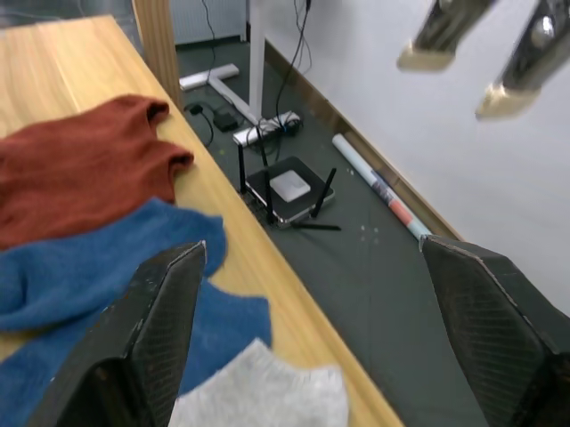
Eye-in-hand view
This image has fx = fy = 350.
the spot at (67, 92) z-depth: 41.1 centimetres
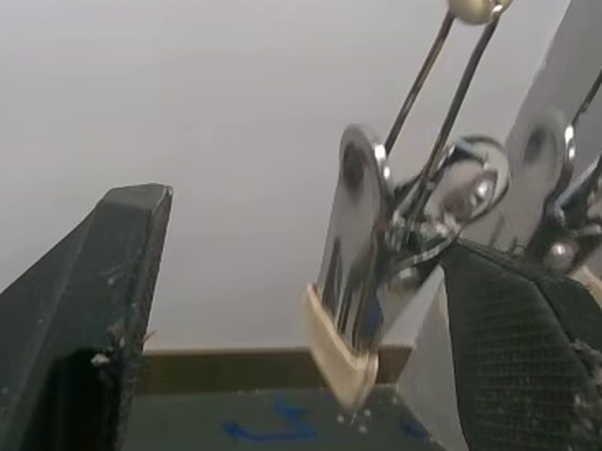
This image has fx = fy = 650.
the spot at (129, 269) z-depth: 7.3 centimetres
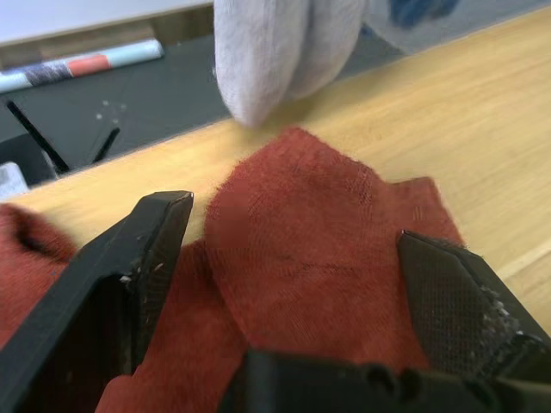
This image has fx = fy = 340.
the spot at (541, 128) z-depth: 15.4 centimetres
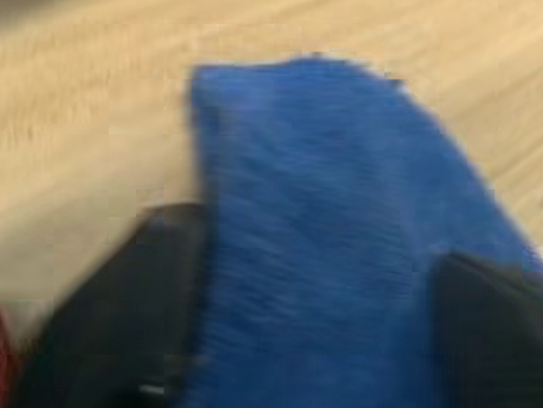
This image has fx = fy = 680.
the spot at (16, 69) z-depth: 14.5 centimetres
